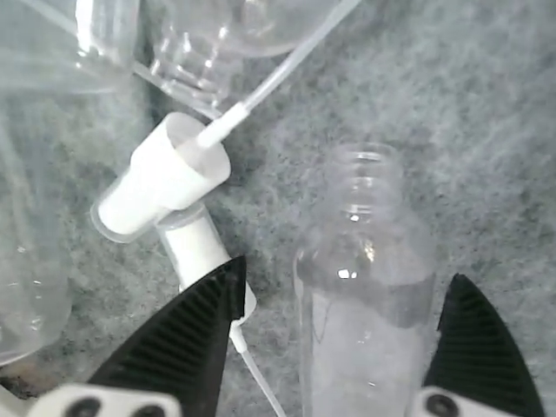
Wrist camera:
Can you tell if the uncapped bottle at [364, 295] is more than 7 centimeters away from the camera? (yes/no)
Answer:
Yes.
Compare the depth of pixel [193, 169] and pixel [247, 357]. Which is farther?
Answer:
Pixel [247, 357].
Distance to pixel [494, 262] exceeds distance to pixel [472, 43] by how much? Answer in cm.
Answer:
3.0 centimeters.
